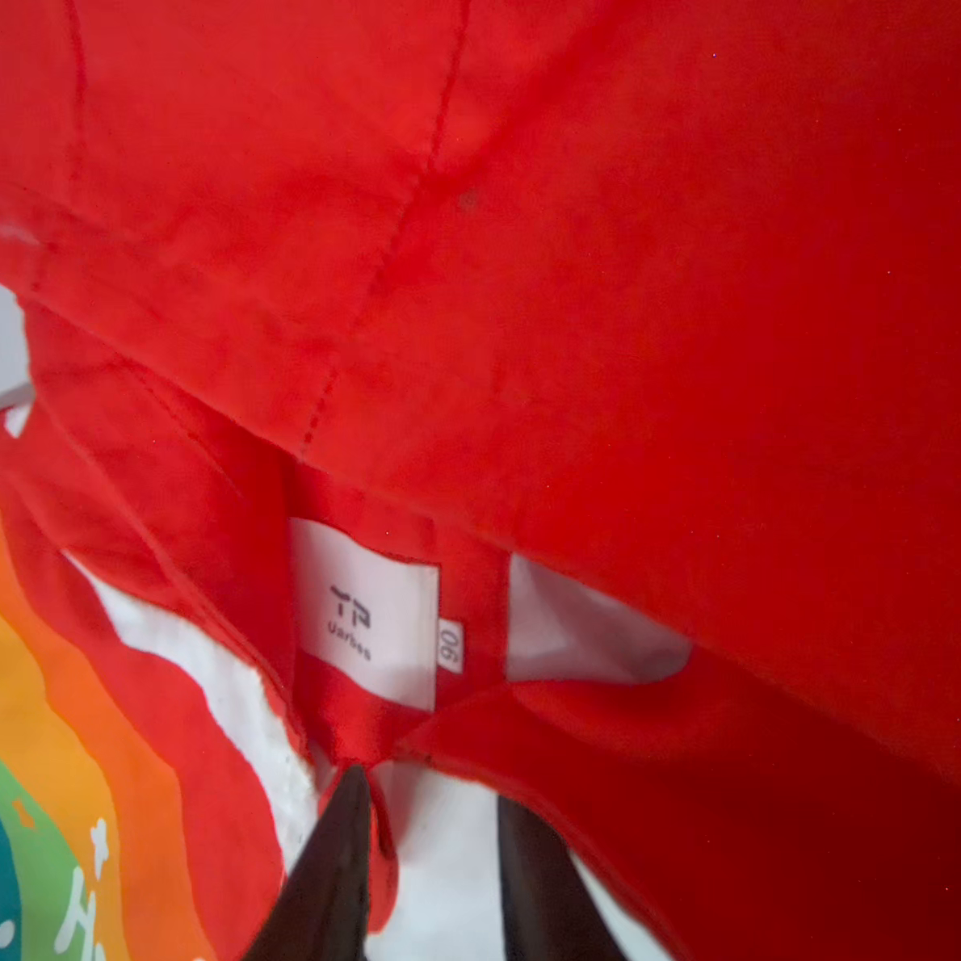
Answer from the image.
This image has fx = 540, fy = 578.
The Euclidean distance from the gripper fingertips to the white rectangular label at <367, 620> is 36mm.
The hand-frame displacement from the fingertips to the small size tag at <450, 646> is 0mm right, 14mm up and 20mm forward.
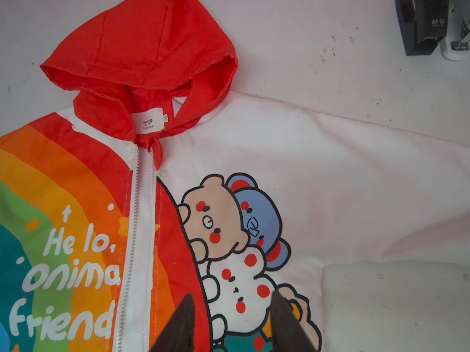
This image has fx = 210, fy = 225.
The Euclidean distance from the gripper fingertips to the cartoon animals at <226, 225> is 143mm.
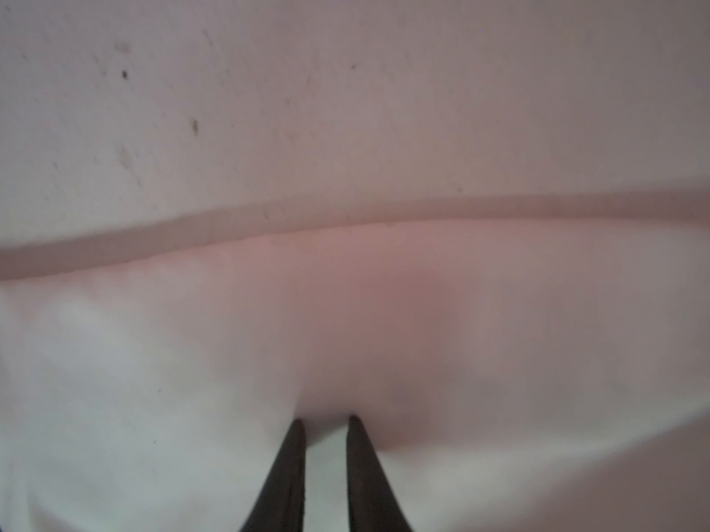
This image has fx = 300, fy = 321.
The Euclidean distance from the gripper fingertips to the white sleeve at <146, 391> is 64mm.
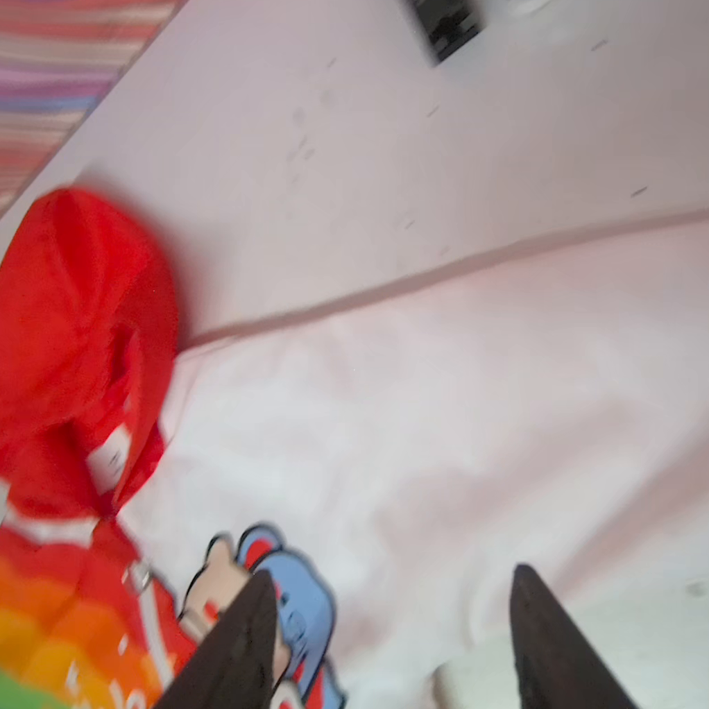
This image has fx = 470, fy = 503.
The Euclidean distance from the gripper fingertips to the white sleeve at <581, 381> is 141mm.
